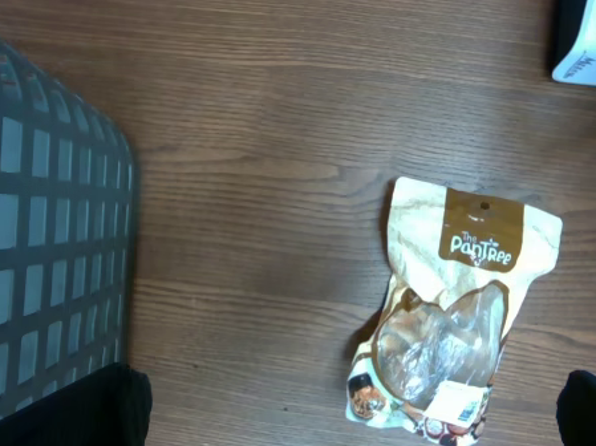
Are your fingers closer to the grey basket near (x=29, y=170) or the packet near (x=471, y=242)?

grey basket

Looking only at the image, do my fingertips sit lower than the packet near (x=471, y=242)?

yes

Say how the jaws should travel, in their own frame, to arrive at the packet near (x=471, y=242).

100 mm right, 87 mm down, 244 mm forward

